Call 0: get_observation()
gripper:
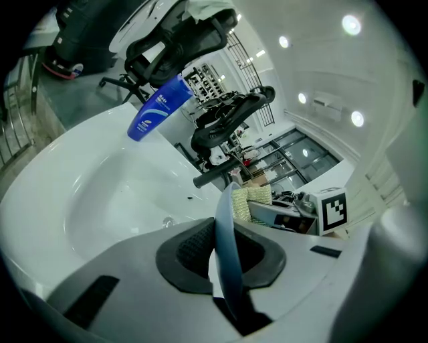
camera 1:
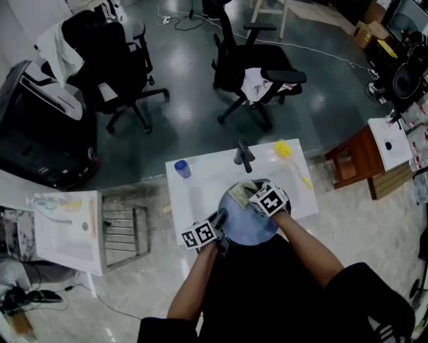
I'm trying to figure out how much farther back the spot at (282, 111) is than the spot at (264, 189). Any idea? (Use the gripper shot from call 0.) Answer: approx. 467.4 centimeters
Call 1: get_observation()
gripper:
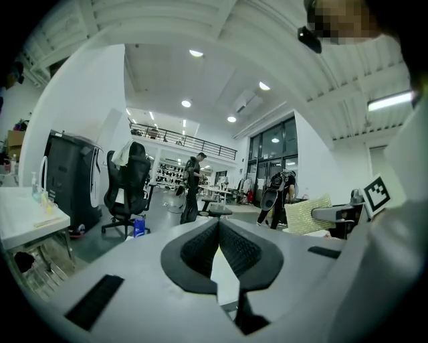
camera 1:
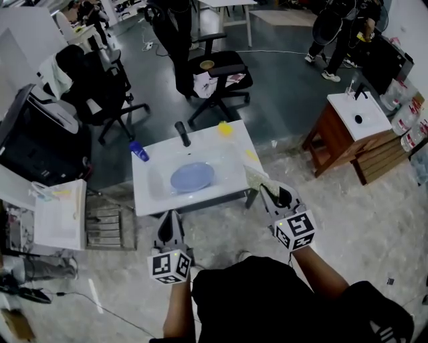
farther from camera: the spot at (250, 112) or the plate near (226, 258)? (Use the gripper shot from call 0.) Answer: the spot at (250, 112)
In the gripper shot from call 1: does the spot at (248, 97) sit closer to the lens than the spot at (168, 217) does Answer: no
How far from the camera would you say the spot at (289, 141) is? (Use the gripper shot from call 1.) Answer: approx. 383.1 centimeters
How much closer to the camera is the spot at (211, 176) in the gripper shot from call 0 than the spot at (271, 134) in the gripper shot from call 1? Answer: 454.7 centimeters
